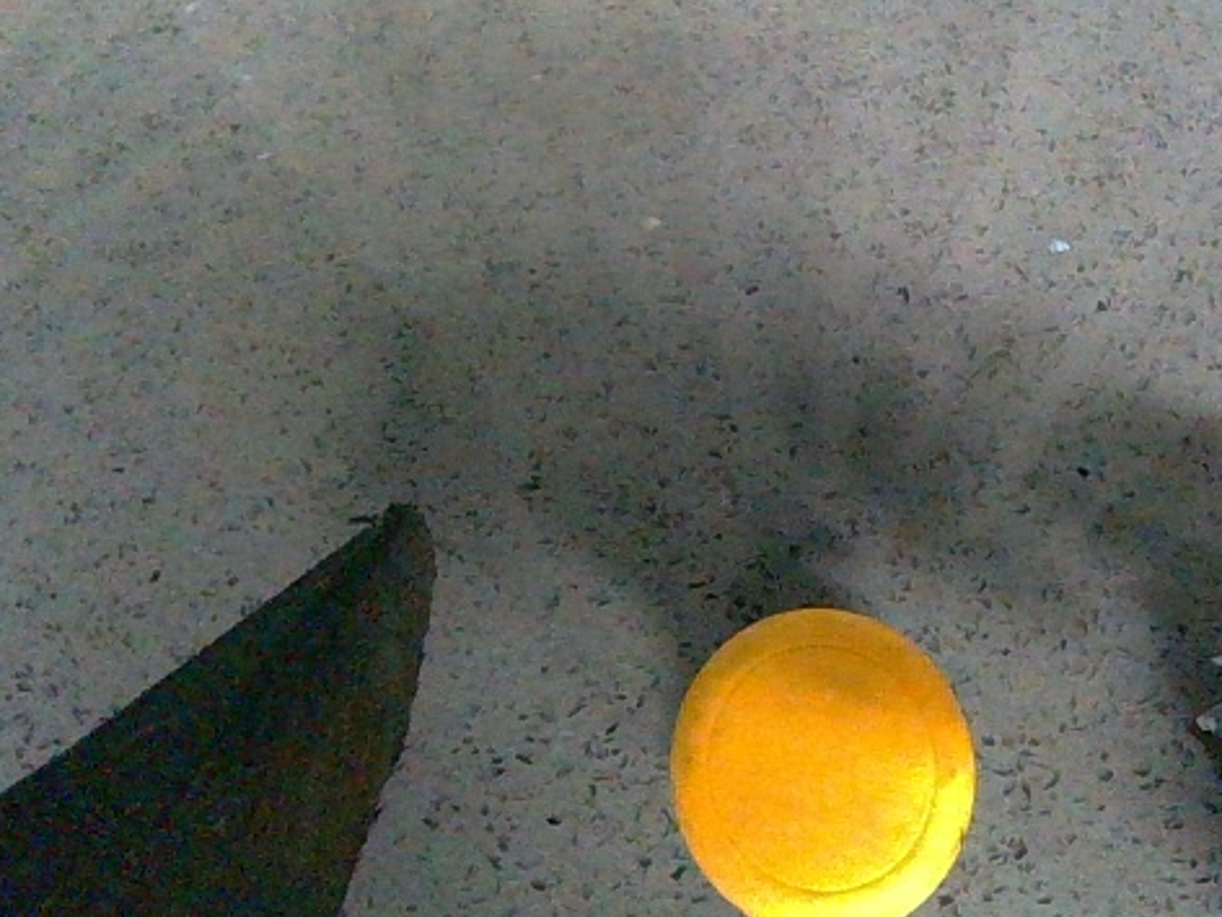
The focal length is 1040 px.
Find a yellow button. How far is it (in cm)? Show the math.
Location: (824, 768)
Opposite edges: (671, 771), (977, 771)
Span in pixels = 977 - 671 = 306 px
Actual span: about 3.8 cm
Distance = focal length * actual span / span in pixels = 1040 * 3.8 / 306 = 12.9 cm
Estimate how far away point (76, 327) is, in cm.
25.0
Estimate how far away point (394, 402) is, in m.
0.235
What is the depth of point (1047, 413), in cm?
22.3
